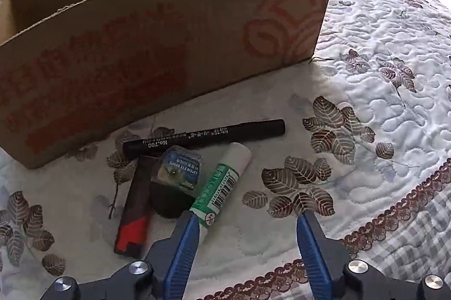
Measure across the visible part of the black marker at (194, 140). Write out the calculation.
True size: about 13.4 cm
Edges: (123, 151), (285, 126)
Apparent size = sqrt((285 - 123)^2 + (151 - 126)^2) = 164 px
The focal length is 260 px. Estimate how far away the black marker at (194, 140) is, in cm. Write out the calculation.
Distance = focal length * true size / apparent size = 260 * 13.4 / 164 = 21.2 cm
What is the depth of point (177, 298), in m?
0.075
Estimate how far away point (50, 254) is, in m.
0.153
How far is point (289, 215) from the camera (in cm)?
18.7
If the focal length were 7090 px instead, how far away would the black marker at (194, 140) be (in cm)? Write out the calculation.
Distance = focal length * true size / apparent size = 7090 * 13.4 / 164 = 579.3 cm
